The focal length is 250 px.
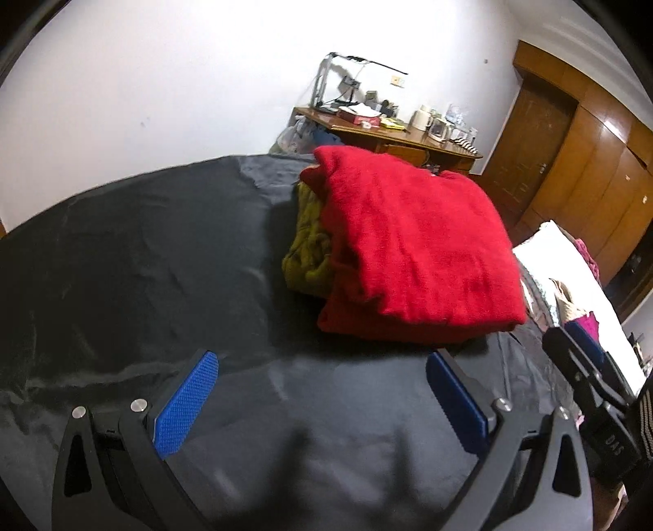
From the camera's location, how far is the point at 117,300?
171mm

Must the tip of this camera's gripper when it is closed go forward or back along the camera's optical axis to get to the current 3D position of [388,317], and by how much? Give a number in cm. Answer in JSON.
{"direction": "forward", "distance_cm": 3.8}

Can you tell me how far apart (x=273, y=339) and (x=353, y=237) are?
3.97 inches

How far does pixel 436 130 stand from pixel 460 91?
798mm

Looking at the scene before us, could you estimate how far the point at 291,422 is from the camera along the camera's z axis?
0.493 feet

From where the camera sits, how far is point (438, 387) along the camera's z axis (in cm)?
9.0

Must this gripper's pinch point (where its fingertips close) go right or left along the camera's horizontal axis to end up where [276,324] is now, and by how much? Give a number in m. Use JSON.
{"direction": "left", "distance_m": 0.037}

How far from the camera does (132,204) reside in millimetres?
255

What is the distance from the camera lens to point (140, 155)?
1026mm

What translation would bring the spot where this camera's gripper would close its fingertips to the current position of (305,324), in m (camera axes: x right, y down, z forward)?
(-0.014, 0.005, 0.077)

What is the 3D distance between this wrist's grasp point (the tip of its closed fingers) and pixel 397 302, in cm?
6.1

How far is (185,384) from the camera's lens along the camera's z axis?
77mm

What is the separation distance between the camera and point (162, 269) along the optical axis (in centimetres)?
20.7

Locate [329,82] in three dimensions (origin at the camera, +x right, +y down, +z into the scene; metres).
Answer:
(0.050, -1.280, 1.292)

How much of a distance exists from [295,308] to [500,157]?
13.560ft

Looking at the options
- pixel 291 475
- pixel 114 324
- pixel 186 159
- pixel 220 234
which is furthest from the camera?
pixel 186 159

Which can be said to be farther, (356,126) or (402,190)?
(356,126)

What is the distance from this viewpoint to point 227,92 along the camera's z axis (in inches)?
41.66

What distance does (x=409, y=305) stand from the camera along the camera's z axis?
0.167m

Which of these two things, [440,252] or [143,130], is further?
[143,130]

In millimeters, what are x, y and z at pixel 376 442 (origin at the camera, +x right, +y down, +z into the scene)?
(39, 120, 149)

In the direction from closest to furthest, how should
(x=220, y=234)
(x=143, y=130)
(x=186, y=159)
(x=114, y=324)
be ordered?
(x=114, y=324)
(x=220, y=234)
(x=143, y=130)
(x=186, y=159)

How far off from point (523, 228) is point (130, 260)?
3675mm

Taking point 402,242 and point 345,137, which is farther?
point 345,137

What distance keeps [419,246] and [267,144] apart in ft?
5.226

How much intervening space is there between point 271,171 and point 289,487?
39.5 cm

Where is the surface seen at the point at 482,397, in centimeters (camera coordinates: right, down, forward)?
(5.4, 4.1, 6.5)
